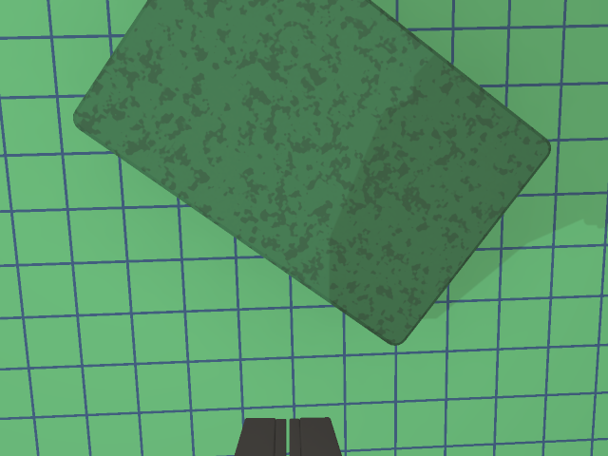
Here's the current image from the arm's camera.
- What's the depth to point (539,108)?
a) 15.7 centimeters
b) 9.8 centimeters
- a
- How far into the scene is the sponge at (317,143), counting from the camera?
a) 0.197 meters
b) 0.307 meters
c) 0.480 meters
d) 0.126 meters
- d
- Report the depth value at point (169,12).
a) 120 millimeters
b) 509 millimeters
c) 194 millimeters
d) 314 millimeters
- a
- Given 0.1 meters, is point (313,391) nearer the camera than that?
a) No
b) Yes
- a
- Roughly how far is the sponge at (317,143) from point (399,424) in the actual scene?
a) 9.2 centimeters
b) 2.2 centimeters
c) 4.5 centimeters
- a
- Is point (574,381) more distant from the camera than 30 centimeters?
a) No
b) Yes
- a
